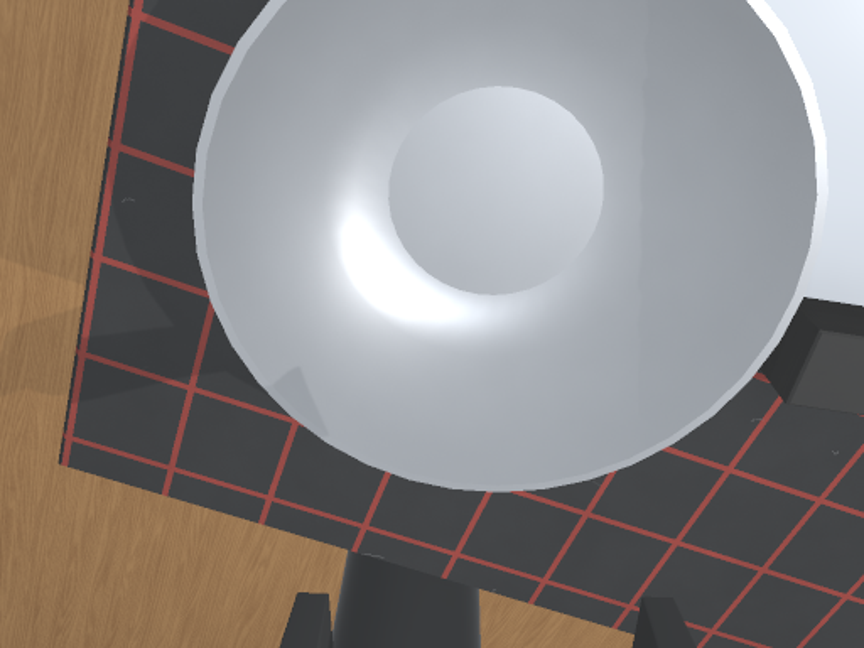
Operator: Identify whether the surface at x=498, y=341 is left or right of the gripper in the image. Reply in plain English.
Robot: Aligning the TCP with the surface at x=498, y=341 requires a shift to the right.
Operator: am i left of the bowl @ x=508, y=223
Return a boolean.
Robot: true
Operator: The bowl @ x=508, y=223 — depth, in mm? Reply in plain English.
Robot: From where the picture was taken, the bowl @ x=508, y=223 is about 260 millimetres away.
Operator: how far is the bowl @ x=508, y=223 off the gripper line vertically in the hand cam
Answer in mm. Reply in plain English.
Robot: The tool-frame vertical offset from the gripper line to the bowl @ x=508, y=223 comes out to 36 millimetres up.
